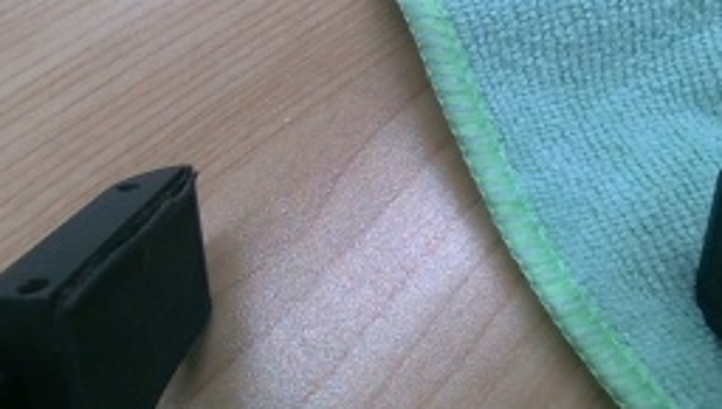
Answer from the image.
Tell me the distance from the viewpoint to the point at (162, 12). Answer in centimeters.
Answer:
That's 13 cm.
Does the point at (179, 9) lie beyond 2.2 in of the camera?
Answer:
Yep.
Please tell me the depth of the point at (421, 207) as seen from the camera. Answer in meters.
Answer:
I'd say 0.11 m.
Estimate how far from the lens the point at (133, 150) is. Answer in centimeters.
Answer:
The depth is 12 cm.
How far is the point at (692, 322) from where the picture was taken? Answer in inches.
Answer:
Close to 3 in.
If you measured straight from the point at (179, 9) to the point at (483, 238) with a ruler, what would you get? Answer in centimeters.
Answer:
Best guess: 8 cm.
